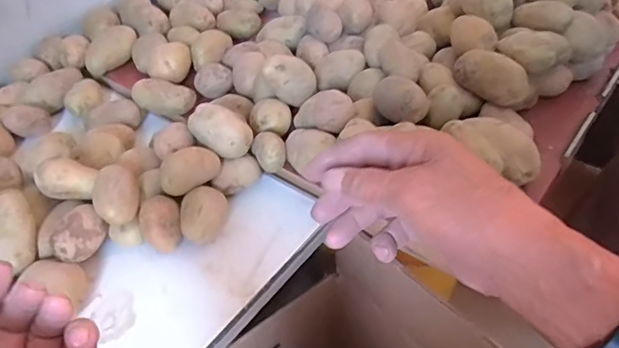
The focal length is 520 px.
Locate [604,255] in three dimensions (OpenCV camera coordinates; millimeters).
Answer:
(149, 41, 262)

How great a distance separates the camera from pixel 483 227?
0.27 metres

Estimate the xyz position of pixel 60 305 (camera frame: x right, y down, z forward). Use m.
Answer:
(-0.134, 0.071, 0.279)

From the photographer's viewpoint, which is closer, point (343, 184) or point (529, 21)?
point (343, 184)

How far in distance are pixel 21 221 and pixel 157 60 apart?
12.07 inches

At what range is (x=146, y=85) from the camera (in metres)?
0.72

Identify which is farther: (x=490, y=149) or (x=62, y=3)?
(x=62, y=3)

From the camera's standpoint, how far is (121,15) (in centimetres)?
86.1

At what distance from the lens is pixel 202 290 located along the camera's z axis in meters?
0.55

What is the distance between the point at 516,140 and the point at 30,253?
20.91 inches

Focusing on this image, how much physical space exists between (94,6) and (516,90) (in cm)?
70.2

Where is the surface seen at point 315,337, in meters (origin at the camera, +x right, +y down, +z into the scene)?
(0.008, 0.245, 0.778)

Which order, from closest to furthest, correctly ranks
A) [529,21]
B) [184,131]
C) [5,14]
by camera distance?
[184,131] → [529,21] → [5,14]

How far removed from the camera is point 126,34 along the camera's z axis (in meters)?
0.81

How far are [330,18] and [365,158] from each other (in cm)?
46.6

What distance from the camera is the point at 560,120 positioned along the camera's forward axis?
68.8 centimetres

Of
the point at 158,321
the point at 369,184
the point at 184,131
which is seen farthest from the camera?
the point at 184,131

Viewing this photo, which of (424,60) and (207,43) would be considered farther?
(207,43)

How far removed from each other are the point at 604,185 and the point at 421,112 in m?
0.25

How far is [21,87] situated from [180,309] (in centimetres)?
46.0

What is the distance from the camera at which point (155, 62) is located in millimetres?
747

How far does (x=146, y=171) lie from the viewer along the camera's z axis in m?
0.59

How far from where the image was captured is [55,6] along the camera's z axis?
0.85m
